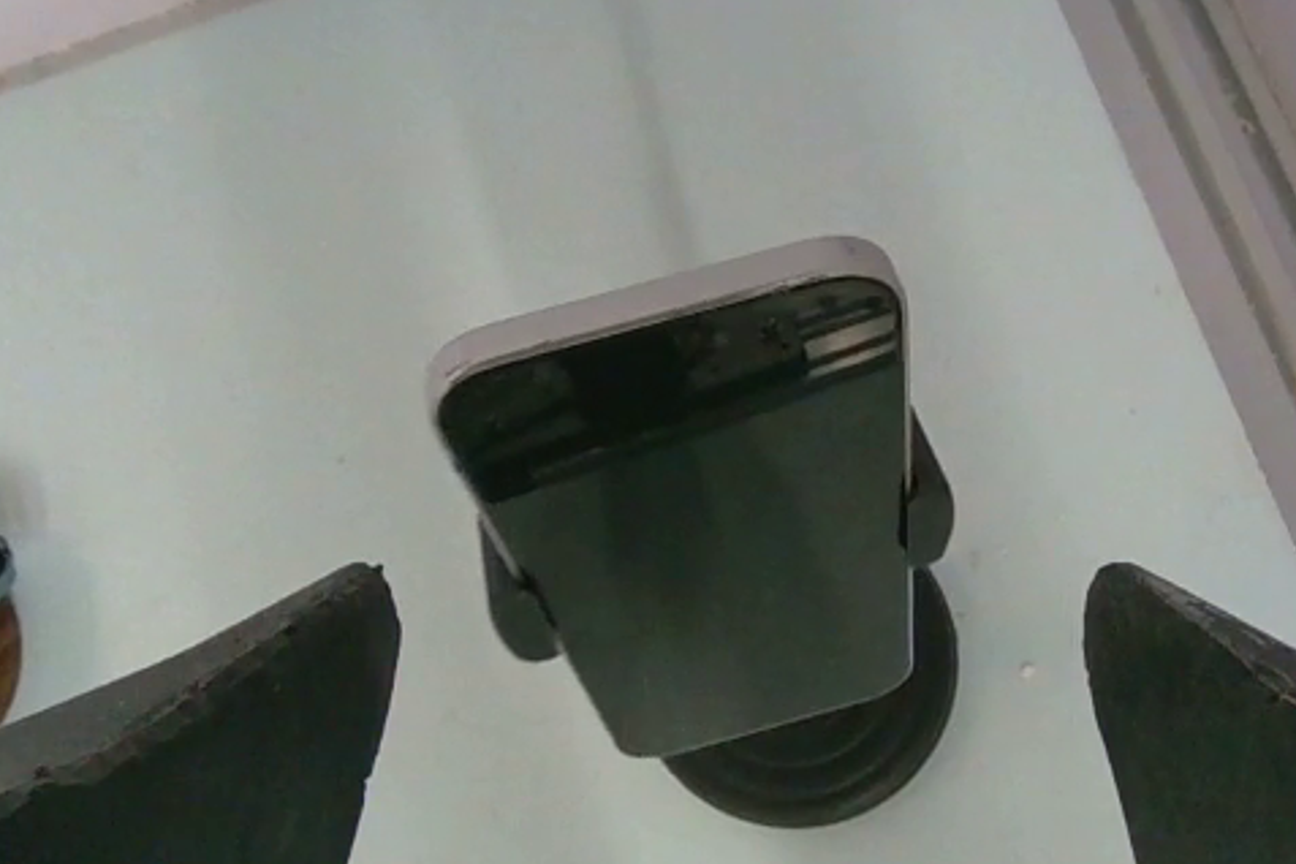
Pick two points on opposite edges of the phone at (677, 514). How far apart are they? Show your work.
Real size ≈ 7.1 cm
Edges: (505, 561), (909, 452)
Apparent size = √((909 − 505)² + (561 − 452)²) = 418 px
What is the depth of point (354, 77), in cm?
49.9
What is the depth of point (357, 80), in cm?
49.9
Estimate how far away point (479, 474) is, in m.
0.177
